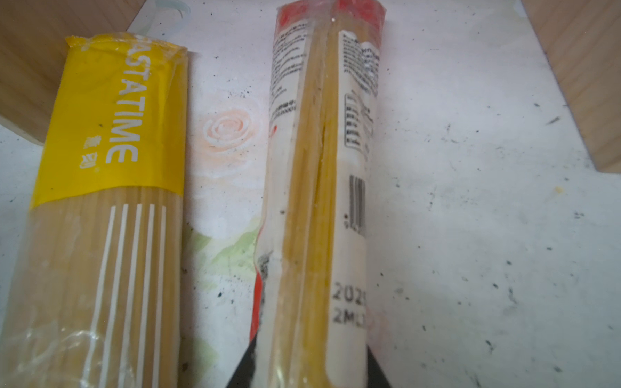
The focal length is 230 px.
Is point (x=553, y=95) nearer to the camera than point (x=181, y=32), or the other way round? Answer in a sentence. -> Between point (x=181, y=32) and point (x=553, y=95), the one more in the foreground is point (x=553, y=95).
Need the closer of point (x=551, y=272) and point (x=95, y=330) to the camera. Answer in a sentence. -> In this photo, of point (x=551, y=272) and point (x=95, y=330), the one closer to the camera is point (x=95, y=330).
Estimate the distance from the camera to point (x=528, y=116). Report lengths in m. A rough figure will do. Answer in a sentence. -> In camera coordinates, point (x=528, y=116) has a depth of 0.16 metres.
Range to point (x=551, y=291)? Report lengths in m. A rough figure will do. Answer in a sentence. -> The distance between the camera and point (x=551, y=291) comes out to 0.11 metres.
